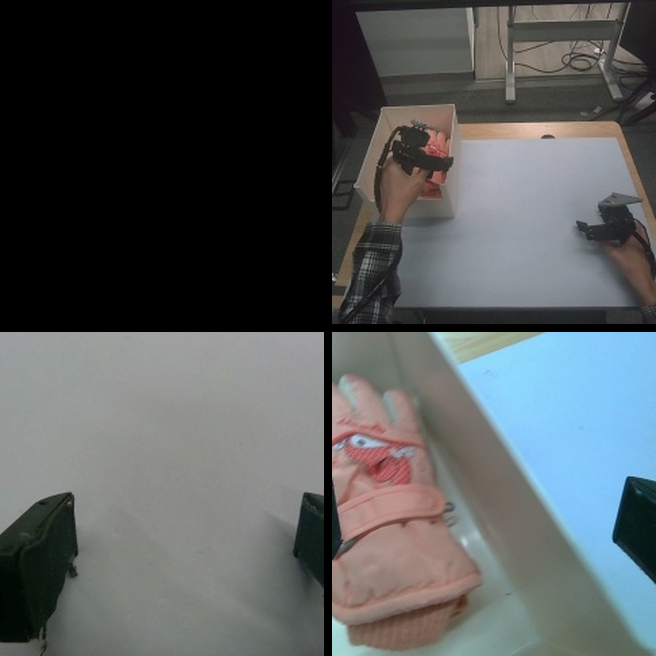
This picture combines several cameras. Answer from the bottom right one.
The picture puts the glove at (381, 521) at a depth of 0.163 m.
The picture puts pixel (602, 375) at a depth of 0.339 m.
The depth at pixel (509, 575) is 0.239 m.
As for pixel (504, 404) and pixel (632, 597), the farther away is pixel (504, 404).
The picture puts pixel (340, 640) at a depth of 0.210 m.
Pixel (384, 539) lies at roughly 0.160 m from the camera.
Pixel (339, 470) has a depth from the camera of 0.174 m.
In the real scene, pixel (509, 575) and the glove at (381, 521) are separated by 0.120 m, point to point.
